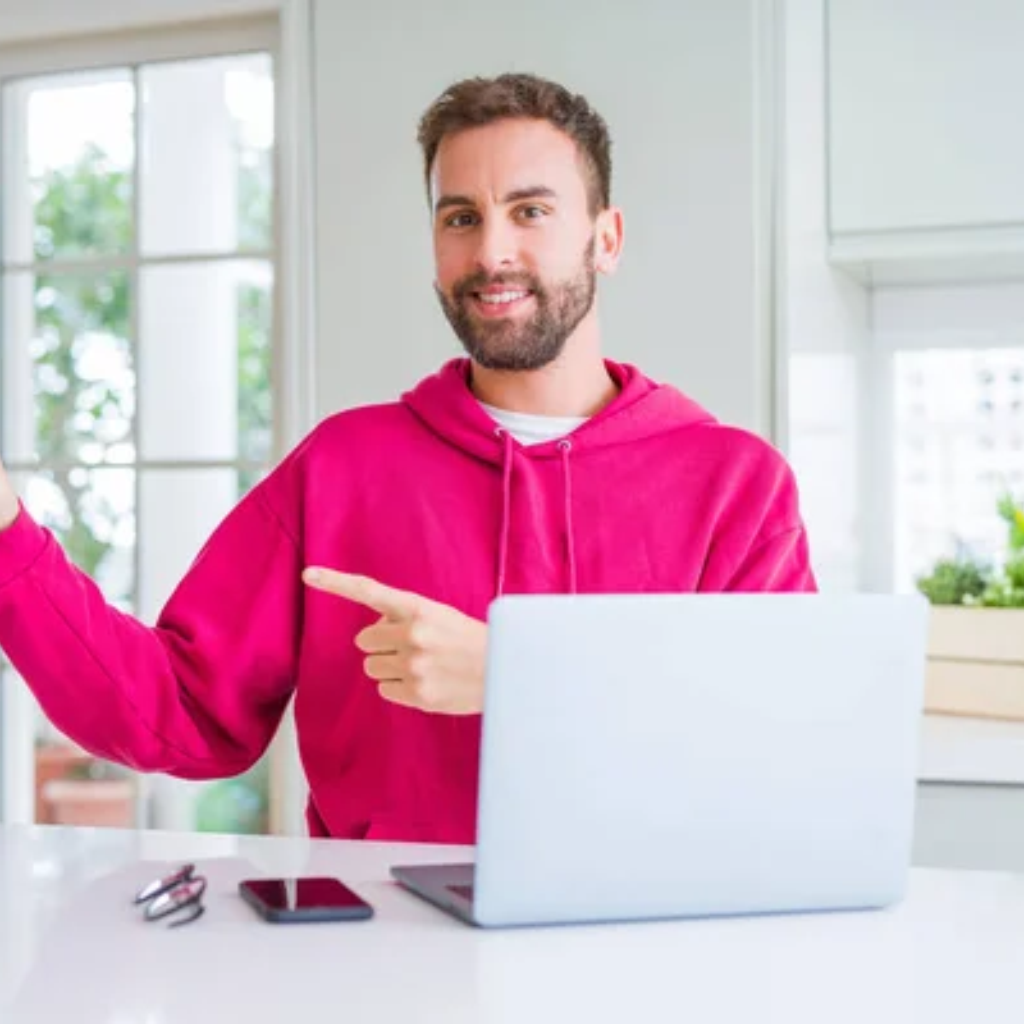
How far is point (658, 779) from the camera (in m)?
1.185
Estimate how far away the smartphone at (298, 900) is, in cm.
122.9
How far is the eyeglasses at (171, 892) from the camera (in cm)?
122.9
